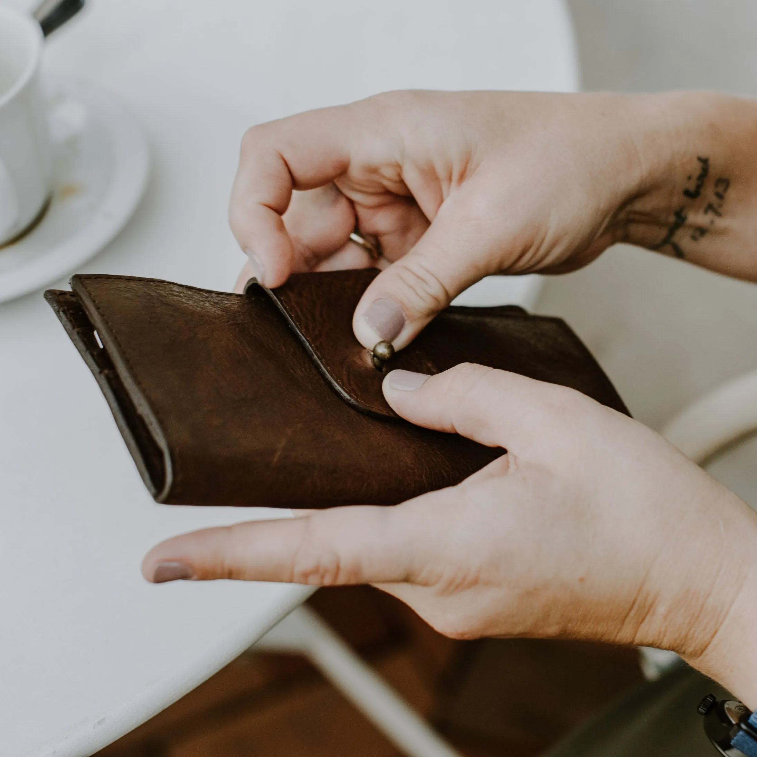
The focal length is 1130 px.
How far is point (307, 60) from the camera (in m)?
0.546
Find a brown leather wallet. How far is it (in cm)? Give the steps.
Pixel: (290, 387)
Opposite edges: (94, 374), (626, 410)
Apparent size = sqrt((626 - 94)**2 + (410 - 374)**2) = 533 px
True size ~ 17.5 cm
Distance = focal length * true size / apparent size = 1130 * 17.5 / 533 = 37.1 cm
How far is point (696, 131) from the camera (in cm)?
49.0
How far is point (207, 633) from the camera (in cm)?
37.3
